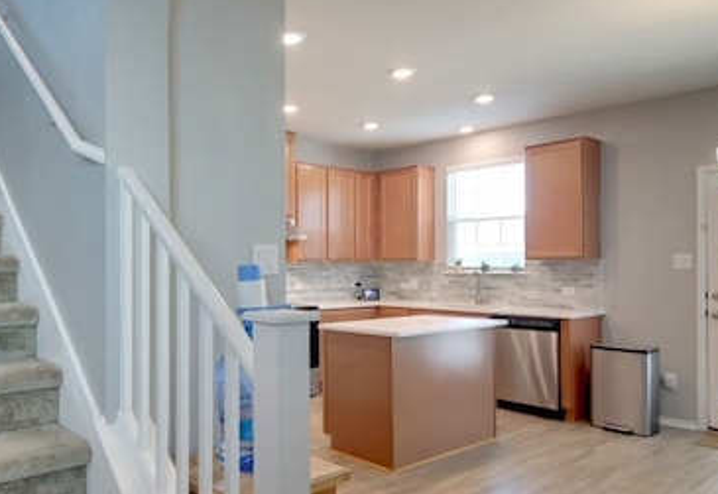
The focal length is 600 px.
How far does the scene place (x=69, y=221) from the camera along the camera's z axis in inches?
72.2

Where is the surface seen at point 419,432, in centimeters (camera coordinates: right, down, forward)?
(37, 119, 389)

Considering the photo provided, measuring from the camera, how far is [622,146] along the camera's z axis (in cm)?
552

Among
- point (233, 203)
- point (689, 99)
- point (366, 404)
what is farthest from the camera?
point (689, 99)

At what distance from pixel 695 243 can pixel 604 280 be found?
761 mm

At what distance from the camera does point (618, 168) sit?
5.54m

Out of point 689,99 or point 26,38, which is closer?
point 26,38

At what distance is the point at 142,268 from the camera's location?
5.07 feet

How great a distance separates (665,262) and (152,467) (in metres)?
4.84

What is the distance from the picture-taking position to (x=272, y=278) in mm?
2253

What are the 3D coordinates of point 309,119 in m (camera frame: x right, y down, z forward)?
(-0.49, -1.19, 5.61)

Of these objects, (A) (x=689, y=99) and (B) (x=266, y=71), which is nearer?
(B) (x=266, y=71)

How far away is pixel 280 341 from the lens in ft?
3.70

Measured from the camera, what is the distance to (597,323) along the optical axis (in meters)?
5.54

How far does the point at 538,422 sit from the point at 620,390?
2.19ft

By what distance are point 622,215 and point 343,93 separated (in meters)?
2.64

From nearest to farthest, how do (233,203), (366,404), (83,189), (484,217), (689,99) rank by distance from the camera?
(83,189) < (233,203) < (366,404) < (689,99) < (484,217)

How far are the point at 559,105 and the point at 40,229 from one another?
4599mm

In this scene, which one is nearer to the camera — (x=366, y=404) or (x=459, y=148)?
(x=366, y=404)

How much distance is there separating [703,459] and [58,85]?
4.49 metres

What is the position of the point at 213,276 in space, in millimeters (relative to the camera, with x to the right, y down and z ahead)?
(-524, 106, 2071)

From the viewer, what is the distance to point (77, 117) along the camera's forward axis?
5.94 ft

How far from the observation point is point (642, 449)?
447 centimetres
